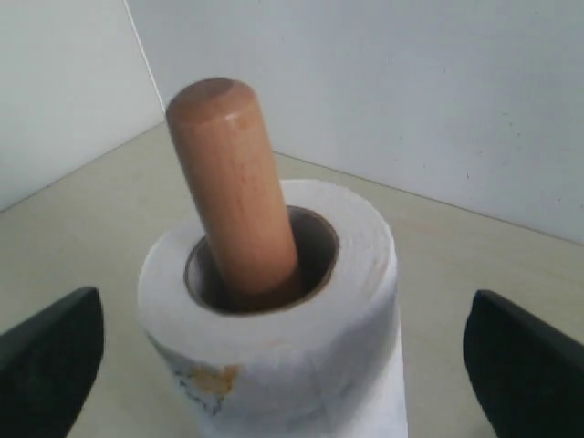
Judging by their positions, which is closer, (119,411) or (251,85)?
(119,411)

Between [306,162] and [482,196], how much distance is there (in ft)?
0.868

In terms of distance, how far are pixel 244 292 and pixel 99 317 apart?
3.8 cm

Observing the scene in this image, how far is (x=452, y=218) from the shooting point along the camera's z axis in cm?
52.7

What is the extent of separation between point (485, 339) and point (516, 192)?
417mm

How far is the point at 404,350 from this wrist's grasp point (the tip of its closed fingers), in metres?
0.313

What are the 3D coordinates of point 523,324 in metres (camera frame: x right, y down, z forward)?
(0.050, 0.027, 0.098)

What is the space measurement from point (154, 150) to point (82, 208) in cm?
17.3

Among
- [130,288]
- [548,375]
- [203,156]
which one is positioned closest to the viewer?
[548,375]

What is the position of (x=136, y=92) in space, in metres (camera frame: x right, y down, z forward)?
(-0.282, -0.196, 0.829)

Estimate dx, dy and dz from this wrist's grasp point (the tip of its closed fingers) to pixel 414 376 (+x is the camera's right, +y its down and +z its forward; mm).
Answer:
(104, 115, 257)

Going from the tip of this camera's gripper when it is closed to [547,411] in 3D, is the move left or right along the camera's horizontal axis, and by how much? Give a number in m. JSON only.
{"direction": "right", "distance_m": 0.050}

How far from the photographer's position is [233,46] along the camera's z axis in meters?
0.649

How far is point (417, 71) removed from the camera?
0.477m

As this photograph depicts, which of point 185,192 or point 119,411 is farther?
point 185,192

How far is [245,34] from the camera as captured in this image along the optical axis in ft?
2.021

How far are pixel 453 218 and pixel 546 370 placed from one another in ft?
1.508

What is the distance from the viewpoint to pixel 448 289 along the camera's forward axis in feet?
1.458

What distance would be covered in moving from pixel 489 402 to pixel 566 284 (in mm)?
381

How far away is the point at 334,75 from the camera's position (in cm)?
55.4

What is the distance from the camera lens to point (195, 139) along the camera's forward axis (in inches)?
4.18

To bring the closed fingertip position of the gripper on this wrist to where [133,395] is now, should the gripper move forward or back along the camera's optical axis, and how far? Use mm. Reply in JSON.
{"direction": "forward", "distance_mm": 286}

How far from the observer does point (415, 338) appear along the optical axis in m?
0.406

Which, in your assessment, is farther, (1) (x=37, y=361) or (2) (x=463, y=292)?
(2) (x=463, y=292)

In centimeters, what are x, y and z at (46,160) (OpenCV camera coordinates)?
(-39.9, -6.5, 74.3)

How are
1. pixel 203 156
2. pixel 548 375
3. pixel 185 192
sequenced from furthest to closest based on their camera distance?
pixel 185 192 > pixel 203 156 > pixel 548 375

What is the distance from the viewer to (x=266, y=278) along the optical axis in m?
0.124
